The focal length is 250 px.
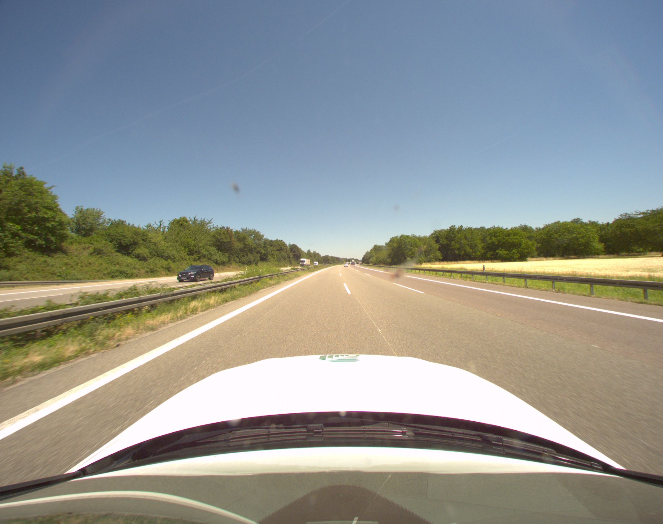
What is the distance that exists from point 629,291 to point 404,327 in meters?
13.9

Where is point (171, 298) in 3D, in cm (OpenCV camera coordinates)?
(-549, 124, 829)

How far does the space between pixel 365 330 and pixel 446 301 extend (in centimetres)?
565

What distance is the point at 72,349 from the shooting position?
440 centimetres

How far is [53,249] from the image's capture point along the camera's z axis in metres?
25.5

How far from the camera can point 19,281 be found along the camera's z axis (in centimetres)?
2107

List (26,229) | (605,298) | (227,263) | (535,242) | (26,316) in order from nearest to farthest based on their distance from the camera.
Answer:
(26,316) → (605,298) → (26,229) → (227,263) → (535,242)

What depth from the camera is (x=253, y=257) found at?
259 feet

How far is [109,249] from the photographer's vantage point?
109ft

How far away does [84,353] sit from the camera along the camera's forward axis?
430 centimetres

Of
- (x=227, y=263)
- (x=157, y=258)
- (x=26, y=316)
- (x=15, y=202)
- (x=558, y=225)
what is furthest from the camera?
(x=558, y=225)

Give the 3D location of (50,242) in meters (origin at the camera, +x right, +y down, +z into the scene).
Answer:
(-29.81, -1.81, 25.85)

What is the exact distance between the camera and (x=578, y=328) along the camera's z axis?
5.76 m

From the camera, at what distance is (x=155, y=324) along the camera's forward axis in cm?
627

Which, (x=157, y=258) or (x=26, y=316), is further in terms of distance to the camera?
(x=157, y=258)

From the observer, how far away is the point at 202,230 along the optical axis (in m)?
59.9

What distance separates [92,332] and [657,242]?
329ft

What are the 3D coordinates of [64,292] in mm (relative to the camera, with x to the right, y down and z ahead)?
(-17779, 2044, 16243)

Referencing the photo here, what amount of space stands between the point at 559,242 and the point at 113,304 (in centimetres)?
10517

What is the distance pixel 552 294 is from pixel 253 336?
1342 centimetres

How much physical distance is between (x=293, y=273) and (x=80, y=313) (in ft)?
82.4

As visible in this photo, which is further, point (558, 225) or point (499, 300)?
point (558, 225)
